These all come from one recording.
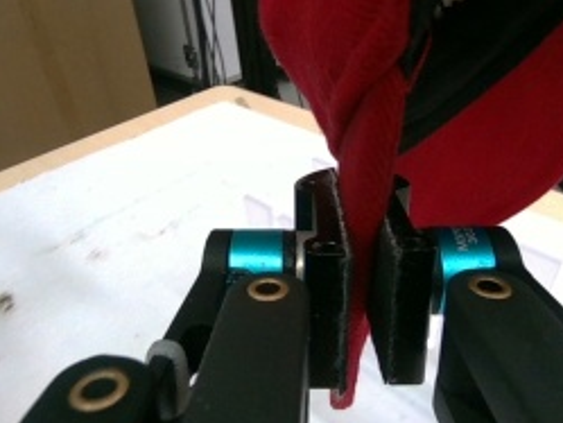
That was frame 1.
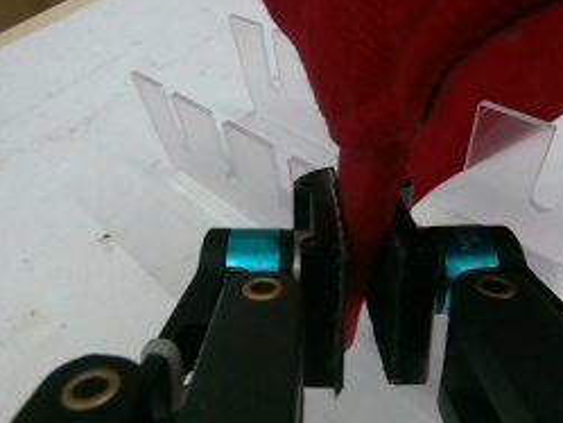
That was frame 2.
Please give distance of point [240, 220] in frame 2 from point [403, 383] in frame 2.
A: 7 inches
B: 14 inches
A
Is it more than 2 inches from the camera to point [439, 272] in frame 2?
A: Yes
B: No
A
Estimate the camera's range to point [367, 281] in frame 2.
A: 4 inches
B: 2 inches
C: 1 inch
A
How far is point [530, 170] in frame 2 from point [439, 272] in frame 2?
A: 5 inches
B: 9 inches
A
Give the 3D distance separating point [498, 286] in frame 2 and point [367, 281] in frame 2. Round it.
1 inch.
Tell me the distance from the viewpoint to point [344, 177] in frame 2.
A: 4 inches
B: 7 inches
A
